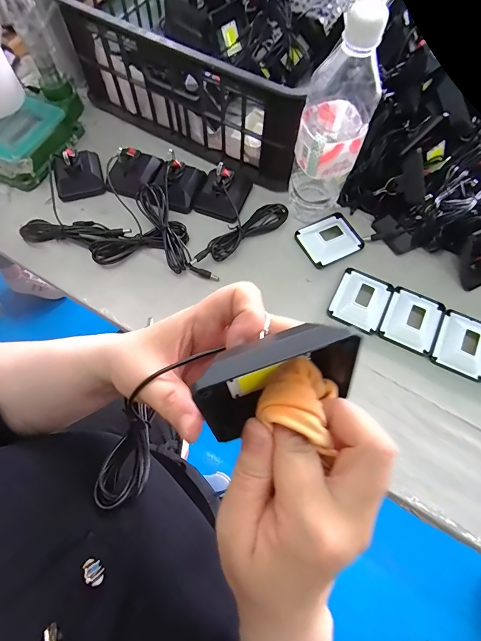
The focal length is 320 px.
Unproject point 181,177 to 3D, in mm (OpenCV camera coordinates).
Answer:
(-84, -200, 481)

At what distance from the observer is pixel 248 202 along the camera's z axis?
507mm

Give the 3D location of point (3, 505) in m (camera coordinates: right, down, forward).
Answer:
(-0.138, 0.108, 0.177)

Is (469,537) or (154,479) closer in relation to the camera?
(154,479)

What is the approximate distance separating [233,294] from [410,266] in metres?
0.380

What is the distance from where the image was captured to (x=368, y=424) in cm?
14.3

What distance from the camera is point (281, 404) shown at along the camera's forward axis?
142 mm

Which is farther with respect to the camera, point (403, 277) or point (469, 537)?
point (403, 277)

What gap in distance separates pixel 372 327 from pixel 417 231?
0.153 metres

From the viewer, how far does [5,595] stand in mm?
142

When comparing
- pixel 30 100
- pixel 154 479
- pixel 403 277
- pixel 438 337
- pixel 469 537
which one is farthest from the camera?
pixel 30 100

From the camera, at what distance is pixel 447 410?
387 millimetres

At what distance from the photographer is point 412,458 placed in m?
0.359

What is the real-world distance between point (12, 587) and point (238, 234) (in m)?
0.416

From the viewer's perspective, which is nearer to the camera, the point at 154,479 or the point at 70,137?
the point at 154,479

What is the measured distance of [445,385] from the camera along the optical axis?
399 millimetres

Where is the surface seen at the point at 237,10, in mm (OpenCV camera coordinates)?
(-6, -531, 613)

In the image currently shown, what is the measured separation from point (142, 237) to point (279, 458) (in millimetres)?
389

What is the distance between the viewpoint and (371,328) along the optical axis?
419 mm

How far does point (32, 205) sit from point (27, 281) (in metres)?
0.844

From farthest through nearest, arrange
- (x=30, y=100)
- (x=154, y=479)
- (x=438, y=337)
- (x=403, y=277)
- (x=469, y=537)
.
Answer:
(x=30, y=100) > (x=403, y=277) > (x=438, y=337) > (x=469, y=537) > (x=154, y=479)

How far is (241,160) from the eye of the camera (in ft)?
1.683

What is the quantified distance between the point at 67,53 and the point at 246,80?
1.086 ft
